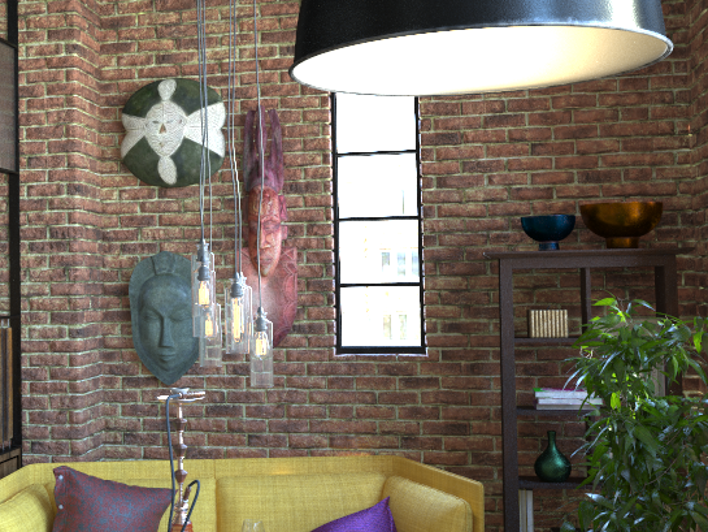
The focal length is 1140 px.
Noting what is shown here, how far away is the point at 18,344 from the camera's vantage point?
5.13m

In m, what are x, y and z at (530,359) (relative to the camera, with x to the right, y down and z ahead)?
(0.77, 0.41, 5.31)

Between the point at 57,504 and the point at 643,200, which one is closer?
the point at 57,504

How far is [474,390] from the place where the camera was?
534 cm

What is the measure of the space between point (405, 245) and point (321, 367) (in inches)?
27.5

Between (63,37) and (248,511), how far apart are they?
230 centimetres

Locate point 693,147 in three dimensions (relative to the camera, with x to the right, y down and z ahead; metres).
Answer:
(1.43, -0.51, 5.20)

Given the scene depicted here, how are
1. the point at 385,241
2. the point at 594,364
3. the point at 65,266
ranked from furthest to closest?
the point at 385,241 → the point at 65,266 → the point at 594,364

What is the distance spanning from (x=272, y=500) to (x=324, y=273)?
107 cm

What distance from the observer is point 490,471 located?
532 cm

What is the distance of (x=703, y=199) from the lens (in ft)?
16.5

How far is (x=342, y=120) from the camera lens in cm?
552

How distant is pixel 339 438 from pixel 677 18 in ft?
7.82

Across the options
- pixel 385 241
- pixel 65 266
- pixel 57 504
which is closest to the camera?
pixel 57 504

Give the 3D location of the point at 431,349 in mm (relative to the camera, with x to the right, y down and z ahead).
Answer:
(345, 376, 5359)

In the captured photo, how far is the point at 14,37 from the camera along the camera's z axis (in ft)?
16.9

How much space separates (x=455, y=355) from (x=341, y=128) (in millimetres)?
1193

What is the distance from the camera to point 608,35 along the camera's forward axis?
71.6 inches

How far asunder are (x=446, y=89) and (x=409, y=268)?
11.7ft

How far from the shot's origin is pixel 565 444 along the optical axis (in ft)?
17.4

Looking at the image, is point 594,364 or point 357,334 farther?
point 357,334

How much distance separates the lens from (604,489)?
4227mm

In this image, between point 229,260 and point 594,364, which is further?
point 229,260
